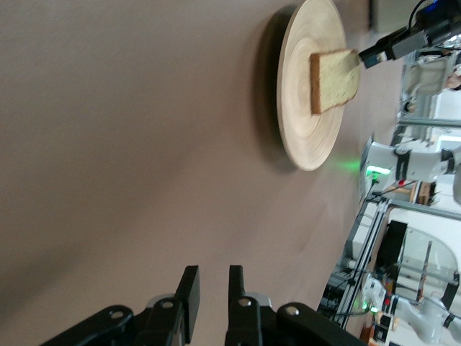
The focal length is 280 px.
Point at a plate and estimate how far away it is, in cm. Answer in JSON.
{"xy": [314, 30], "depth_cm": 48.7}
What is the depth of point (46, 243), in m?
0.215
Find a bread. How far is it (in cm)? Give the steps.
Position in the image: (335, 70)
Edge pixels: (335, 51), (336, 106)
Apparent size = √((336 − 335)² + (106 − 51)²) = 55 px
Physical size ≈ 10.7 cm
Depth = focal length × physical size ÷ apparent size = 280 × 10.7 ÷ 55 = 54.5 cm
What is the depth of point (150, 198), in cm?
29.0
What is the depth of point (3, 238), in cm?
19.3
